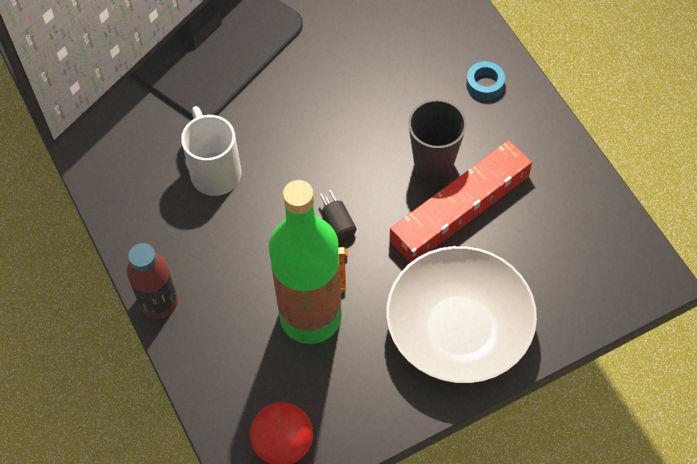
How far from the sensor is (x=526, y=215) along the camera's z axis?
155.7cm

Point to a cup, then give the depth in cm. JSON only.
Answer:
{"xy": [435, 131], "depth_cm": 157.1}

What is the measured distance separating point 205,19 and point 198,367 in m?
0.487

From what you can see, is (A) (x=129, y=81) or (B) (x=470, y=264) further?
(A) (x=129, y=81)

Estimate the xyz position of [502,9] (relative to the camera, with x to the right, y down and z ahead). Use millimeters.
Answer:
(310, -451, 2466)

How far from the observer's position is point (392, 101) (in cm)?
164.2

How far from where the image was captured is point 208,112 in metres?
1.625

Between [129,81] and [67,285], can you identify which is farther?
[67,285]

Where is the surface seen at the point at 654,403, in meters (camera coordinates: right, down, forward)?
(0.518, 0.291, 2.068)

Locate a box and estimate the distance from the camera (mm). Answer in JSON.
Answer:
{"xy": [460, 201], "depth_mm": 1526}

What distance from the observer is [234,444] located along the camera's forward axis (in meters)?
1.420

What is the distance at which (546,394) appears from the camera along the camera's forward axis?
207.8 cm

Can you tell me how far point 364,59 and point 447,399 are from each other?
50.2 centimetres

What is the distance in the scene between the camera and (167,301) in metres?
1.468

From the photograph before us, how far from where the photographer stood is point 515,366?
1.460m

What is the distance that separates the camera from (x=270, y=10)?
1704mm

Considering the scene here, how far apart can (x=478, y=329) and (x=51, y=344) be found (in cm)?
94.5

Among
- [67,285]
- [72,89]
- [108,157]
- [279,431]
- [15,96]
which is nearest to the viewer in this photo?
[279,431]

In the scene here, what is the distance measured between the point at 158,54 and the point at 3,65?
862 mm
